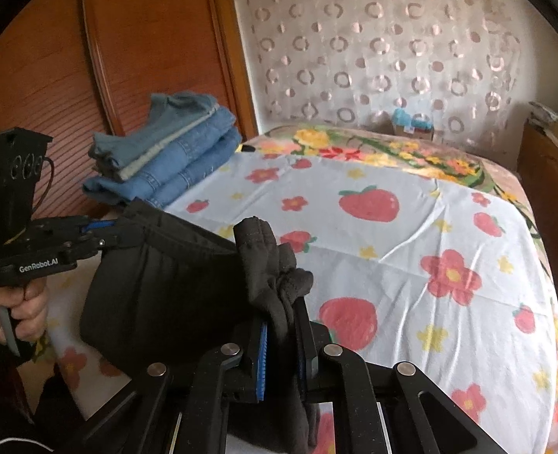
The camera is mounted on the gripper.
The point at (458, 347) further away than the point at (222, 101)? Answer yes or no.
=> No
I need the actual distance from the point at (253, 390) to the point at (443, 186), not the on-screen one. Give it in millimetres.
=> 362 mm
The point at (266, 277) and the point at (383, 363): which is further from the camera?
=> My answer is the point at (383, 363).
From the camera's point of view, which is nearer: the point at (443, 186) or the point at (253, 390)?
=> The nearer one is the point at (253, 390).
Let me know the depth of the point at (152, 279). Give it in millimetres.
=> The depth is 152 mm.
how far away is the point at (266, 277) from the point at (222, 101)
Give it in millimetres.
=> ~1286 mm
